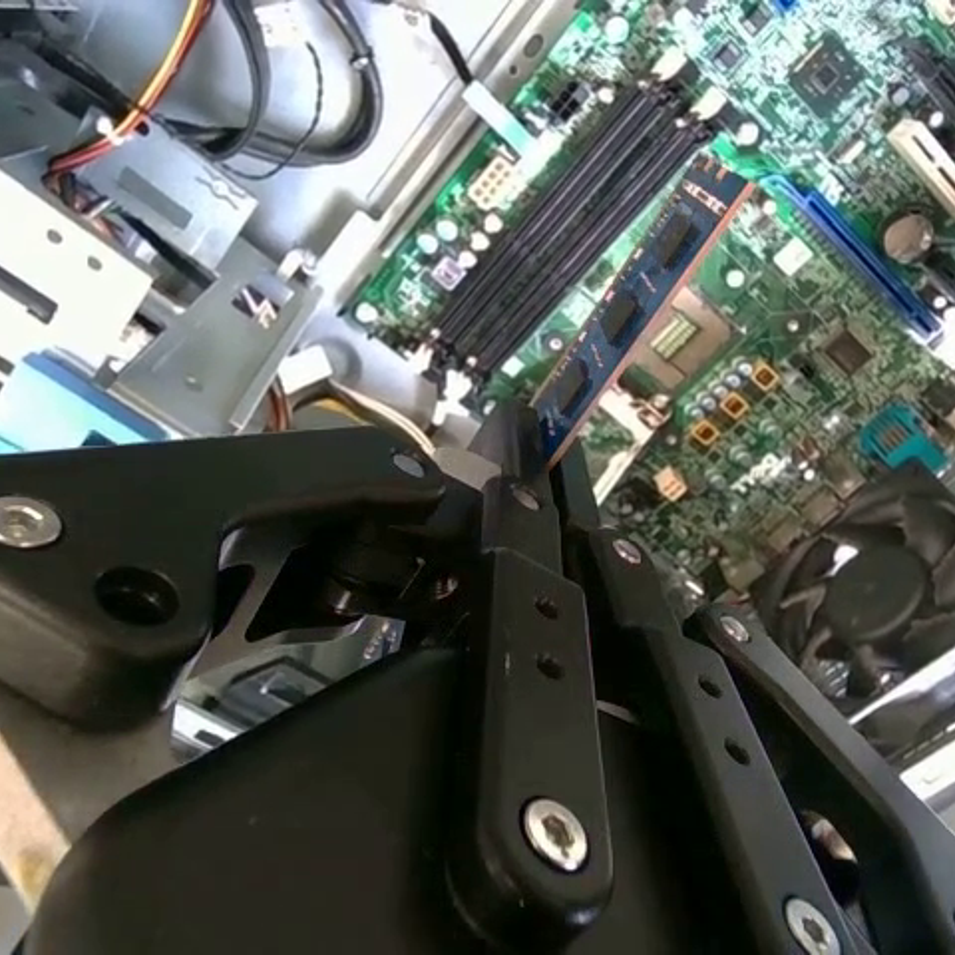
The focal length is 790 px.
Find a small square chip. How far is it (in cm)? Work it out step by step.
Pixel: (826, 74)
Endpoints: (806, 55), (847, 96)
Apparent span = sqrt((847 - 806)^2 + (96 - 55)^2) = 58 px
Real span: about 2.3 cm
Distance from the camera = focal length * real span / apparent span = 790 * 2.3 / 58 = 31.3 cm
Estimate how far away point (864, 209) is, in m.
0.326
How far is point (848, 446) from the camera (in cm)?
38.1
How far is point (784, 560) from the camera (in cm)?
35.4
